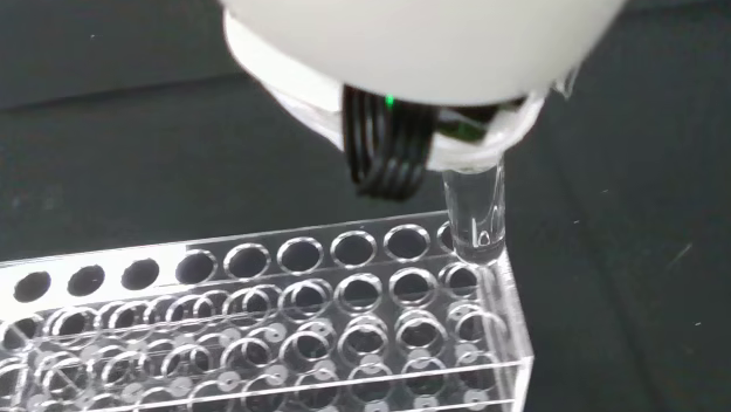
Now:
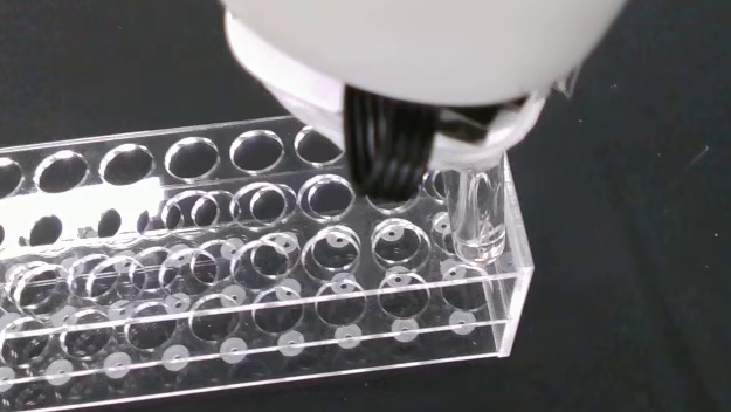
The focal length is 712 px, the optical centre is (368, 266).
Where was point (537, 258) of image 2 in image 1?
[541, 342]
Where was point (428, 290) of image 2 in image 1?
[445, 375]
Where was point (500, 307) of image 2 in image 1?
[507, 387]
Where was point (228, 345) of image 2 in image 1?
out of view
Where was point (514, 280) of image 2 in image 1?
[518, 366]
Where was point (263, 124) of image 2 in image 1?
[306, 232]
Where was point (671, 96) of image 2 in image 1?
[658, 200]
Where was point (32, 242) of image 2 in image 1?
[107, 328]
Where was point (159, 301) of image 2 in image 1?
[215, 380]
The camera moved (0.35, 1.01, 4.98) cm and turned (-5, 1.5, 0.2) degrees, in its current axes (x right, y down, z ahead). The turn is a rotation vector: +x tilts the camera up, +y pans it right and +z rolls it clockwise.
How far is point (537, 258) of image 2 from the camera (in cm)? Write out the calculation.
In image 1: (541, 342)
Lens distortion: small
Corrected for the turn = (541, 342) rotated by (5, -1.5, -0.2) degrees = (521, 279)
Parallax in y = 279 - 258 = 21 px
Pixels from centre = 279 - 266 = 13 px
Depth = (focal length * move down - pixels from centre * move ahead) / parallax = (712 * 1.01 - 13 * 4.98) / 21 = (719.12 - 64.74) / 21 = 654.38 / 21 = 31.2 cm
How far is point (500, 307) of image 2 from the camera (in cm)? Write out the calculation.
In image 1: (507, 387)
Lens distortion: small
Corrected for the turn = (507, 387) rotated by (5, -1.5, -0.2) degrees = (487, 323)
Parallax in y = 323 - 307 = 16 px
Pixels from centre = 323 - 266 = 57 px
Depth = (focal length * move down - pixels from centre * move ahead) / parallax = (712 * 1.01 - 57 * 4.98) / 16 = (719.12 - 283.86) / 16 = 435.26 / 16 = 27.2 cm
